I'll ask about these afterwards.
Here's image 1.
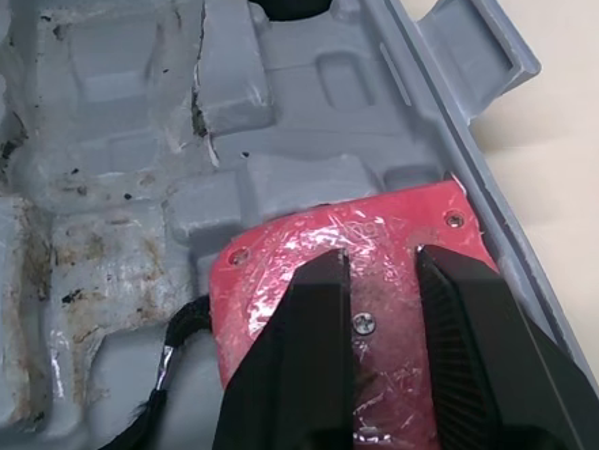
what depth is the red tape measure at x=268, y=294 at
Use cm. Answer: About 10.2 cm.
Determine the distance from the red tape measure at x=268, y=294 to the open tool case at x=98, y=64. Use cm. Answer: About 12.5 cm.
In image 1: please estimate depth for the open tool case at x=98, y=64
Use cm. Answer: About 18.6 cm.
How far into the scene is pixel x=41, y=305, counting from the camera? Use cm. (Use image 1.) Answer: About 12.0 cm.
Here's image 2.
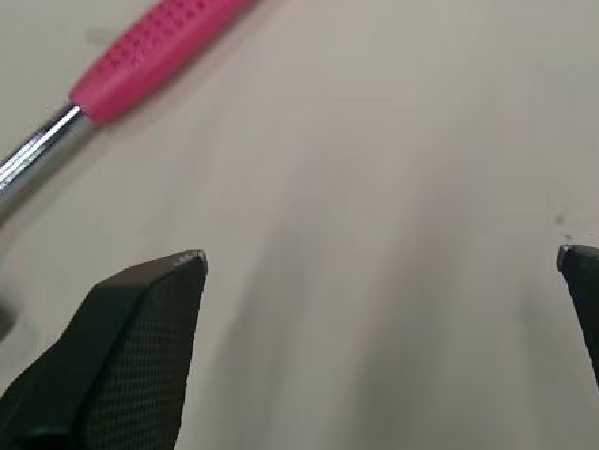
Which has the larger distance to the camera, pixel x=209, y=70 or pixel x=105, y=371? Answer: Pixel x=209, y=70.
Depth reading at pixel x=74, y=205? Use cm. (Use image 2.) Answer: About 17.6 cm.
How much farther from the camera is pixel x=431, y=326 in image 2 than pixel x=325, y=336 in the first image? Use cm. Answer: 6.7 cm.
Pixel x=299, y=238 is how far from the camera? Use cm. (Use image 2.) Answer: About 15.3 cm.
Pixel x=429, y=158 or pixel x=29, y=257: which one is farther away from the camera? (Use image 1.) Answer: Pixel x=429, y=158.
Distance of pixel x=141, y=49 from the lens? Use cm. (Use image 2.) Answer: About 17.3 cm.
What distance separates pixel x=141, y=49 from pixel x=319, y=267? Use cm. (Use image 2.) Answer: About 9.1 cm.
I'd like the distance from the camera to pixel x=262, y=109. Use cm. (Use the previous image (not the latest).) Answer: About 15.5 cm.
